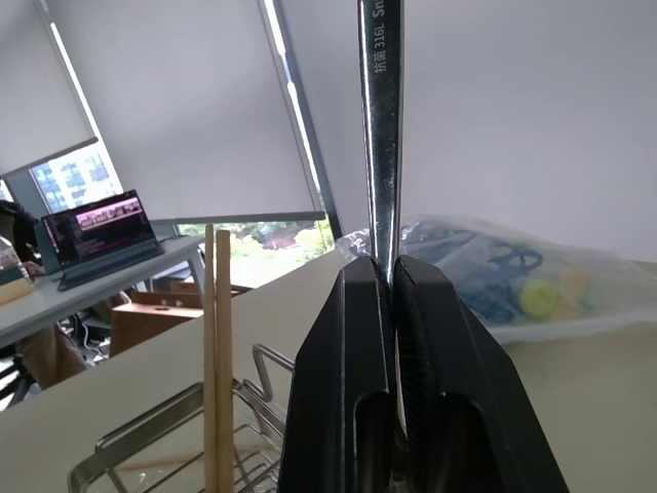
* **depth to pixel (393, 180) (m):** 0.090
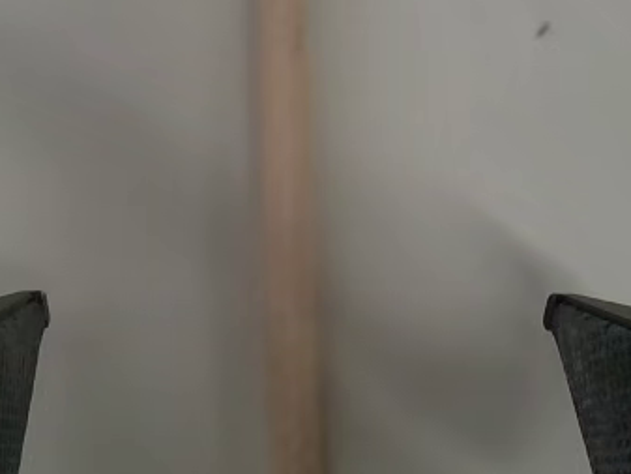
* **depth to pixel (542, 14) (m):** 0.126
